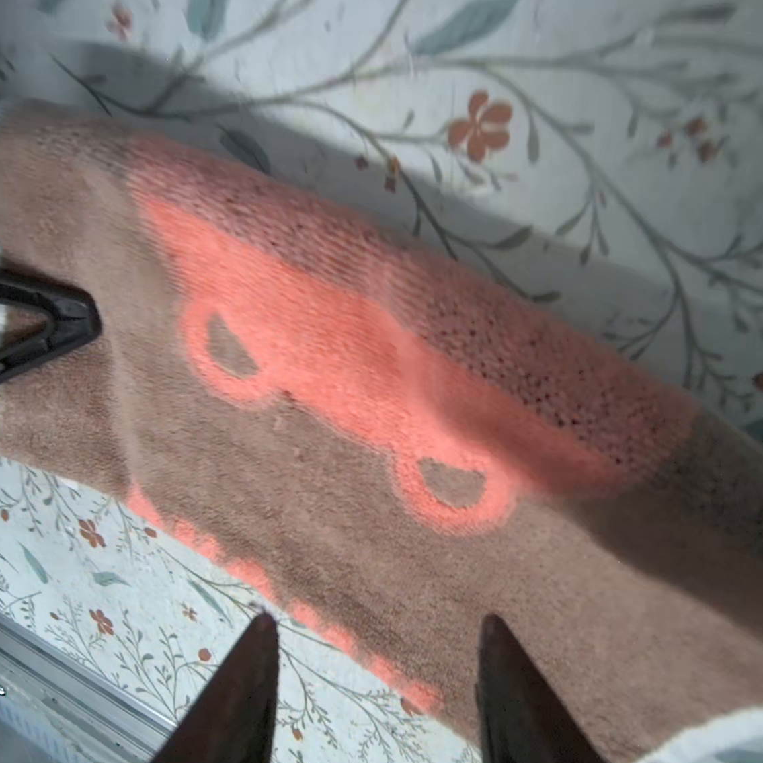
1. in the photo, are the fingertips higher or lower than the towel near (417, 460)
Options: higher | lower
lower
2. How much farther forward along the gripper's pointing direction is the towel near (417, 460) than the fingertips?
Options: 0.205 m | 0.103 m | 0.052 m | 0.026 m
0.052 m
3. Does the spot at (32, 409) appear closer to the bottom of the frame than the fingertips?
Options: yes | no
no
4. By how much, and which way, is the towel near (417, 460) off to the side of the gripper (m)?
Right by 0.013 m.
